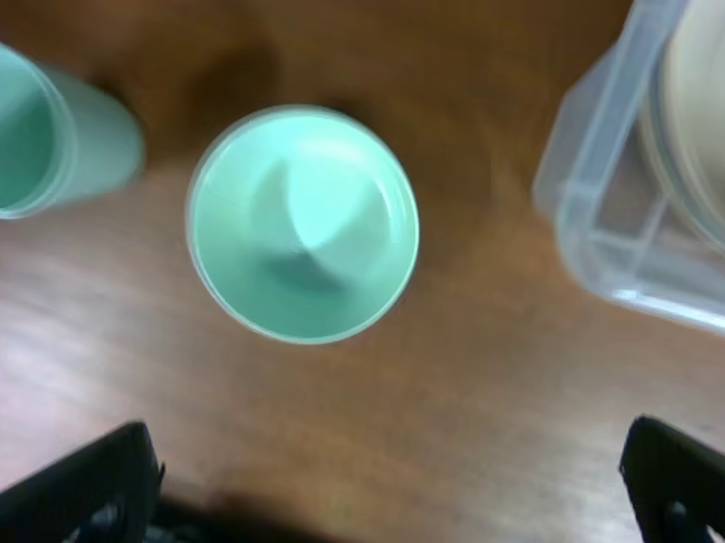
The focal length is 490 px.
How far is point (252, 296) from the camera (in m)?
0.28
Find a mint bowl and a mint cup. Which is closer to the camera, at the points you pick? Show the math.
Mint bowl: pixel (305, 227), depth ≈ 29.4 cm
Mint cup: pixel (2, 122), depth ≈ 25.8 cm
Compare the depths: 25.8 < 29.4
Closer to the camera: mint cup
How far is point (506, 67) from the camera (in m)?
0.27
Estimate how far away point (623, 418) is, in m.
0.31
